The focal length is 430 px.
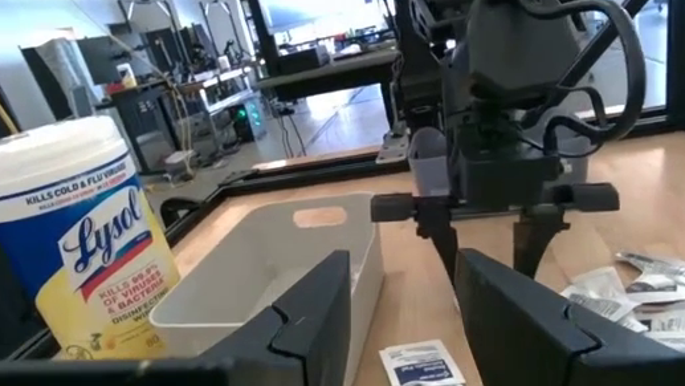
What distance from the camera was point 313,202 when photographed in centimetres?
44.0

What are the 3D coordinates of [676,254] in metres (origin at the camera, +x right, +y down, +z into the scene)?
(0.279, 0.051, 0.344)

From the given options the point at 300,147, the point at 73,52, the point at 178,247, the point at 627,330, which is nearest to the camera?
the point at 627,330

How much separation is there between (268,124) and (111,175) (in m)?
4.746

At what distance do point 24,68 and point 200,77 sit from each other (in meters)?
1.682

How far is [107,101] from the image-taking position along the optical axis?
168.23 inches

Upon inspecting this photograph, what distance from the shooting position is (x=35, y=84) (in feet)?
14.562

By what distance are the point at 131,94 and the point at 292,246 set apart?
14.826ft

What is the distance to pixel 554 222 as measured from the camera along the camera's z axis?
30.7 centimetres

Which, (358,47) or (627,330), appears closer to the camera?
(627,330)

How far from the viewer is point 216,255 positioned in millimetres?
390

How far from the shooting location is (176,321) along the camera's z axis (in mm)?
328

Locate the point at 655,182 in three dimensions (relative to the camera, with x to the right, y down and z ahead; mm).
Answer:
(349, -12, 460)

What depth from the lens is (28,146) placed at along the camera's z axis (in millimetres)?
303

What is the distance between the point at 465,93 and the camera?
303 millimetres

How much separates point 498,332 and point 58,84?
5181 millimetres

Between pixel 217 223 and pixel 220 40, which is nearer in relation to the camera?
pixel 217 223

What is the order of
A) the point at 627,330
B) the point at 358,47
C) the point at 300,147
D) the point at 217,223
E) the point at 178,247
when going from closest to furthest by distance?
1. the point at 627,330
2. the point at 178,247
3. the point at 217,223
4. the point at 358,47
5. the point at 300,147

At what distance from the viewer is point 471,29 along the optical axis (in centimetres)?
24.6

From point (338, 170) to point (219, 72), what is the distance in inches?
177.00

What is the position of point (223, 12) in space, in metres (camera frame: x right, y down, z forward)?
(-1.422, -2.155, 5.149)

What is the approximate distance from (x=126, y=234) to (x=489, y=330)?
1.069 feet

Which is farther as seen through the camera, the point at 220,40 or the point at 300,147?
the point at 220,40
